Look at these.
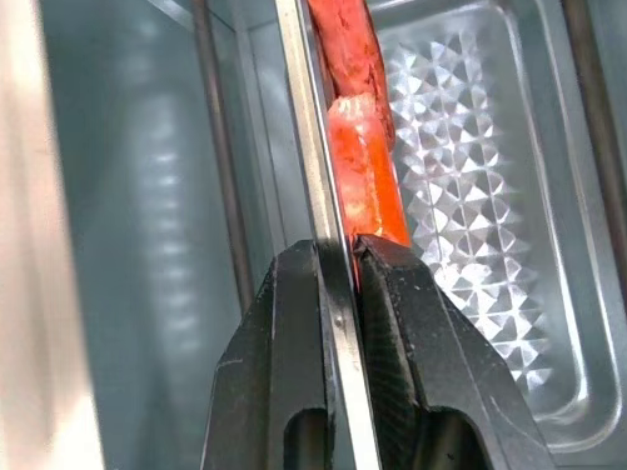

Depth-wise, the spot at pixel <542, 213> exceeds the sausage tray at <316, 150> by 193 millimeters.
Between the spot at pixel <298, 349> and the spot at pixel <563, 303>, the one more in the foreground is the spot at pixel <298, 349>.
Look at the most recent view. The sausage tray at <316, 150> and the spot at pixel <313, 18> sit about 42 millimeters from each other.
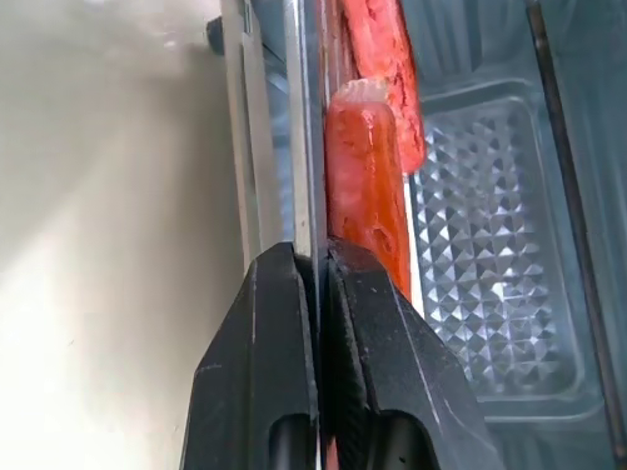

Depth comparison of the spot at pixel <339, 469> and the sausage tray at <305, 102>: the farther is the sausage tray at <305, 102>.
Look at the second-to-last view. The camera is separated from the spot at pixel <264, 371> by 65 millimeters.
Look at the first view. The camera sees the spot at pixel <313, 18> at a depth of 116 millimeters.
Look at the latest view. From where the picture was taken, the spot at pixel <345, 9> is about 128 millimeters away.
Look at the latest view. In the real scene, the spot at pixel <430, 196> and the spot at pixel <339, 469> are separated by 287 millimeters, point to point.
